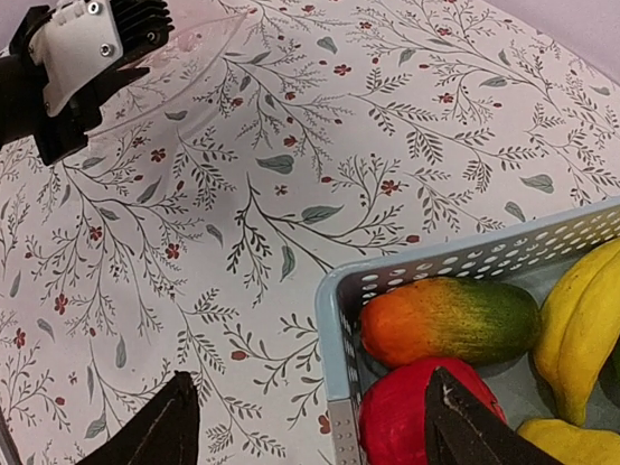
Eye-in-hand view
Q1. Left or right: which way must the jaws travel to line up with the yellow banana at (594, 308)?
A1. Right

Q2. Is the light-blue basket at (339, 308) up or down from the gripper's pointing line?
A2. Down

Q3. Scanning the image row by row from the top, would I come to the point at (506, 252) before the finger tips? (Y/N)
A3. Y

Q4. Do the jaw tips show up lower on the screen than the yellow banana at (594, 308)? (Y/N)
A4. Y

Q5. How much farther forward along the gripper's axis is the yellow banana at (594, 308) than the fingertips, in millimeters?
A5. 60 mm

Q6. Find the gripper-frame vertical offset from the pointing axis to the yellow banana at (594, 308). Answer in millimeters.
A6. 42 mm down

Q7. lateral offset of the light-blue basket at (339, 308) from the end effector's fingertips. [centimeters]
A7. 1.6 cm to the right

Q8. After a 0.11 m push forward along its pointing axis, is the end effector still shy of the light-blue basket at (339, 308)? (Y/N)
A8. N

